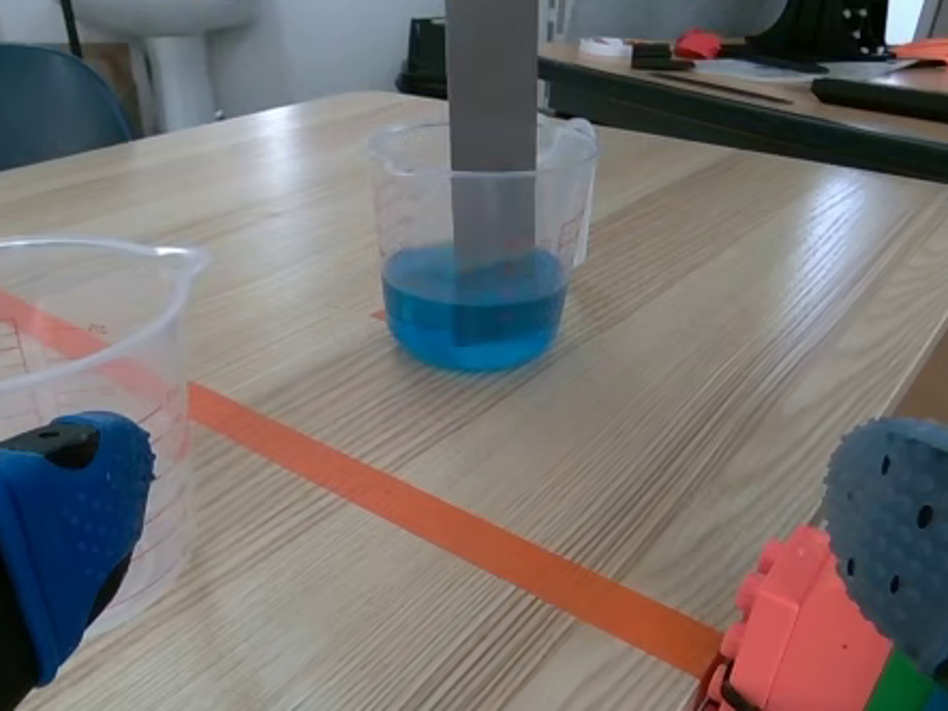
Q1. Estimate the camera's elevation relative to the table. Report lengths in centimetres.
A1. Roughly 17 cm

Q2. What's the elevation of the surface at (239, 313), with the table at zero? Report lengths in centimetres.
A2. Roughly 0 cm

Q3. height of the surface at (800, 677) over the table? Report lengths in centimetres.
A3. Roughly 2 cm

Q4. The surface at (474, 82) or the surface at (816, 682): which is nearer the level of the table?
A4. The surface at (816, 682)

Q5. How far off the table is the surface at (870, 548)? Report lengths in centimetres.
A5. Roughly 10 cm

